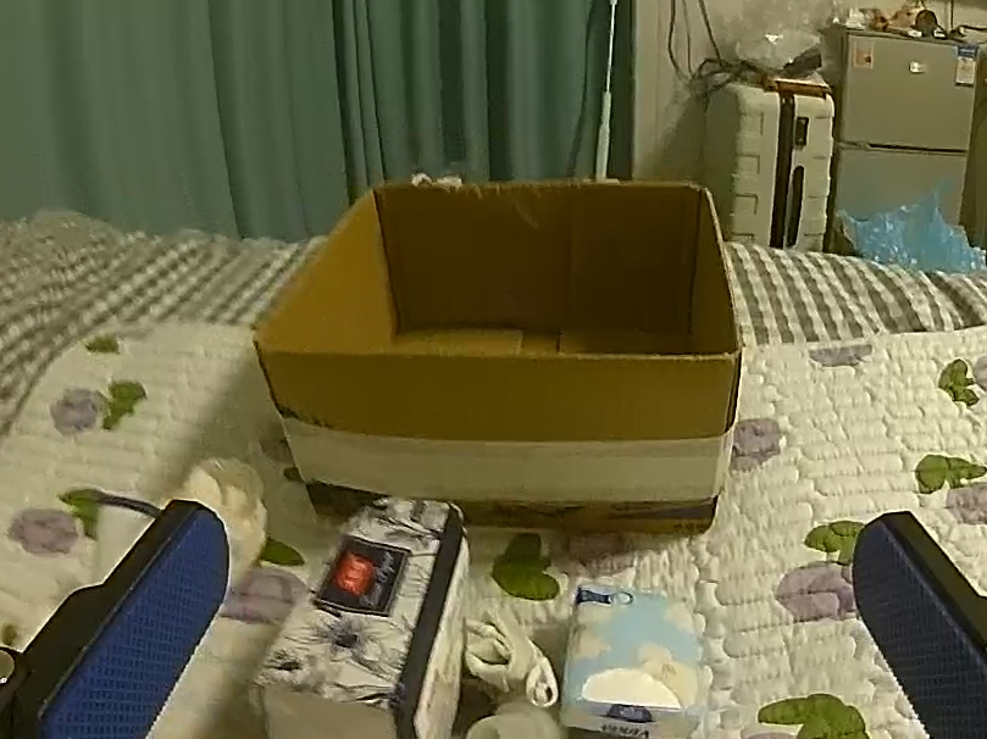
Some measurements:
Someone behind the camera is looking at the floral tissue pack at (358,682). Which way should they turn their head to see the small blue tissue pack at (636,682), right or left?
right
From the camera's view, the space between the floral tissue pack at (358,682) and the small blue tissue pack at (636,682) lies on which side of the small blue tissue pack at (636,682), left or right?
left
If both were moved onto an empty tray, which would take up less of its surface, the brown cardboard box at (541,329) or the small blue tissue pack at (636,682)?
the small blue tissue pack
Set down on a tray, which would leave more free space on it, the small blue tissue pack at (636,682) or the brown cardboard box at (541,329)?
the small blue tissue pack
